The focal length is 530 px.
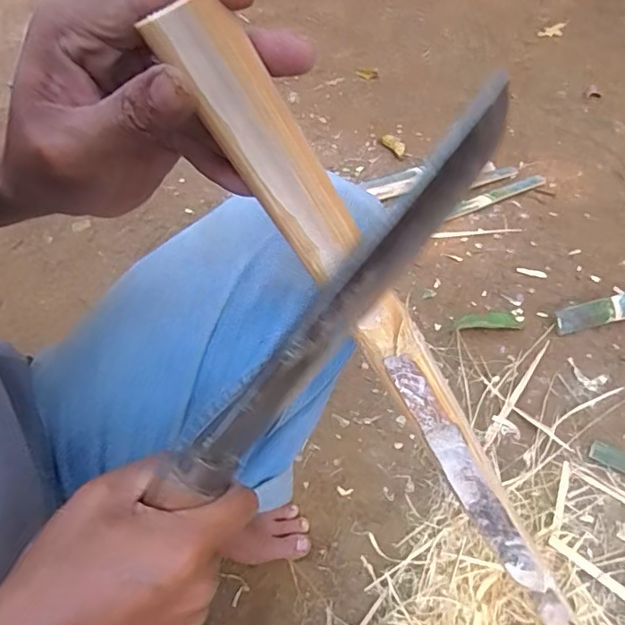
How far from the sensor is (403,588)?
61.0 centimetres

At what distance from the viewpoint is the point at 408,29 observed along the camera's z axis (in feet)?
5.693

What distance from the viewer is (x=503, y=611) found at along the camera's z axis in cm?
57.6

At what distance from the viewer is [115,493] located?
262 mm

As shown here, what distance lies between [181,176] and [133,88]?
3.509 ft

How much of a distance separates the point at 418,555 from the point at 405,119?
1.092 metres

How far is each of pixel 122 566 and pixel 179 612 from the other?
3.6cm

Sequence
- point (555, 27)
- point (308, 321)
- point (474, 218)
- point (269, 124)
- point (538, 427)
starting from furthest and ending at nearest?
1. point (555, 27)
2. point (474, 218)
3. point (538, 427)
4. point (308, 321)
5. point (269, 124)

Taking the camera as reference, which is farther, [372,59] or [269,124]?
[372,59]

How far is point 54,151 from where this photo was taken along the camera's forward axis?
0.709ft

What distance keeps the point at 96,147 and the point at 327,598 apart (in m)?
0.577

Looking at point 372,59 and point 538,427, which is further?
point 372,59

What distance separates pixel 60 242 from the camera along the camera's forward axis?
1104 millimetres

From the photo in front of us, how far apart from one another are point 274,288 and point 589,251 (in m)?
0.830

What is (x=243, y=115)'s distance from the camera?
21.3 cm

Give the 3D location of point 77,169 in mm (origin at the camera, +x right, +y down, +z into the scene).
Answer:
(-90, -55, 217)

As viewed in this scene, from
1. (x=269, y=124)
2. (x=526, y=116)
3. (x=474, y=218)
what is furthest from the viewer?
(x=526, y=116)

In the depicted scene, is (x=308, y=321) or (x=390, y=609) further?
(x=390, y=609)

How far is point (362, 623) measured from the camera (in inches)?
23.31

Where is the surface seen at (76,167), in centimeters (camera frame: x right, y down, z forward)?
(-9.0, -5.6, 21.7)

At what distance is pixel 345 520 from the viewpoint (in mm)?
677

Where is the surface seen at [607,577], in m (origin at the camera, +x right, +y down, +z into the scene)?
(0.350, 0.313, 0.582)

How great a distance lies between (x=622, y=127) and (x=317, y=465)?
1.121 meters
